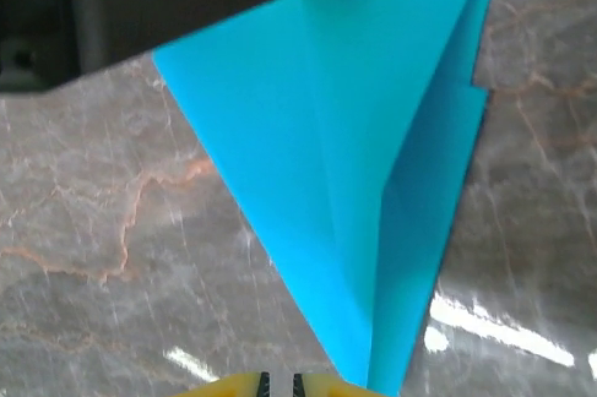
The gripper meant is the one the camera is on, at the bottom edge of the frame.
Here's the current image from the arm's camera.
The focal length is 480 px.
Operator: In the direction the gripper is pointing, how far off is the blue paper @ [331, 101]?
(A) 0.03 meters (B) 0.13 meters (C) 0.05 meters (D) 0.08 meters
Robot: C
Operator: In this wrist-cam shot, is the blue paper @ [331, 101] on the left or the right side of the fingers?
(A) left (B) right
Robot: B
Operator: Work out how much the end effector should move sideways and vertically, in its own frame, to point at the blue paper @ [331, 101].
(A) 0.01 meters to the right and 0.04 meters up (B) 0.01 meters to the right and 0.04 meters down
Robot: A
